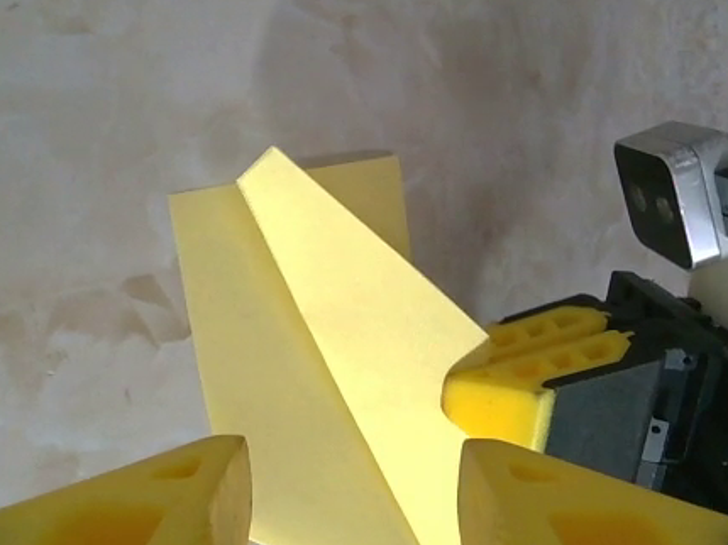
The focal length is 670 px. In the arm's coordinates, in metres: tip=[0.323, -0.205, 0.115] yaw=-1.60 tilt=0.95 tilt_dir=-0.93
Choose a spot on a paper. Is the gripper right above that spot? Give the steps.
Paper: at (310, 357)
Going straight down, the gripper lands at: (49, 389)
Gap right in the picture: about 0.085 m
Gap up in the picture: about 0.000 m
Picture right, in the arm's axes = (cos(yaw), sin(yaw)) = (cos(-1.60), sin(-1.60)) = (-0.029, -1.000)
Picture up, in the arm's axes = (-sin(yaw), cos(yaw)) = (1.000, -0.029)
Move = gap right * picture right + gap up * picture up = 0.085 * (-0.029, -1.000) + 0.000 * (1.000, -0.029) = (-0.002, -0.085) m
New position = tip + move = (0.323, -0.205) + (-0.002, -0.085) = (0.321, -0.290) m
Distance to move = sqrt((-0.002)^2 + (-0.085)^2) = 0.085 m
Lined up (within 0.02 m)? 0.085 >= 0.02, so no
